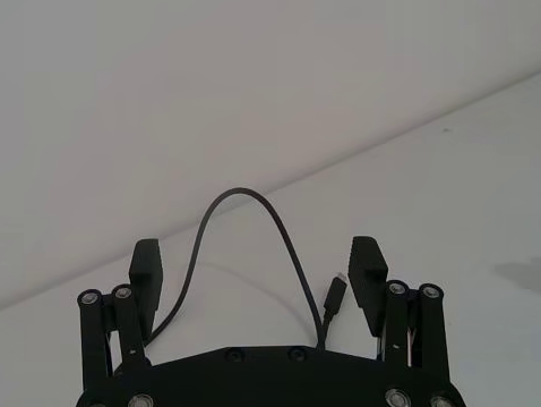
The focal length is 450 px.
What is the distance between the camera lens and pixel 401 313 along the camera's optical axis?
14.4 cm

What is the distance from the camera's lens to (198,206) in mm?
478

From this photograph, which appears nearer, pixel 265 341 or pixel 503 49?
pixel 265 341

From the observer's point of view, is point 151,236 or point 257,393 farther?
point 151,236

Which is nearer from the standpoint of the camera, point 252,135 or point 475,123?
point 252,135

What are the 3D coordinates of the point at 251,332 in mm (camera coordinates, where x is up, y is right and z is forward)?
(-102, -15, 354)

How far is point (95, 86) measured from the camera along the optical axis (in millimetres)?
369

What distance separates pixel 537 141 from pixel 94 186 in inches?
18.83

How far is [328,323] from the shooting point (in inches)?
13.70

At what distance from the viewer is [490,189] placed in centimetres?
45.1

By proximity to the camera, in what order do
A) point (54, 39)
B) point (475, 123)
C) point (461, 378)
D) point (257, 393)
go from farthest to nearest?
point (475, 123) > point (54, 39) > point (461, 378) > point (257, 393)

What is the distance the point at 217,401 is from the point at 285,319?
26.5cm

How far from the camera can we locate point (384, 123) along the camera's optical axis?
0.602 m

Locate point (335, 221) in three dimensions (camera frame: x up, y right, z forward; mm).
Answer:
(-18, 66, 462)

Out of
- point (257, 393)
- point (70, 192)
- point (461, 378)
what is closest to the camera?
point (257, 393)

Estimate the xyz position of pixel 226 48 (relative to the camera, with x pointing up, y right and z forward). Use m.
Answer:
(0.152, -0.043, 0.433)

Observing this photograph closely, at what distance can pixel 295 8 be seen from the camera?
1.496ft

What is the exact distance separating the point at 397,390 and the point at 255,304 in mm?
281

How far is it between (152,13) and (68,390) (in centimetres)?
31.3

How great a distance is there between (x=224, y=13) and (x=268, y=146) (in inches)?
6.01

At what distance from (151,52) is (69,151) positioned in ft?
0.369

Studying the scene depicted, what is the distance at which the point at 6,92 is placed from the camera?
0.330m

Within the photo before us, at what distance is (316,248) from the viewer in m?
0.430
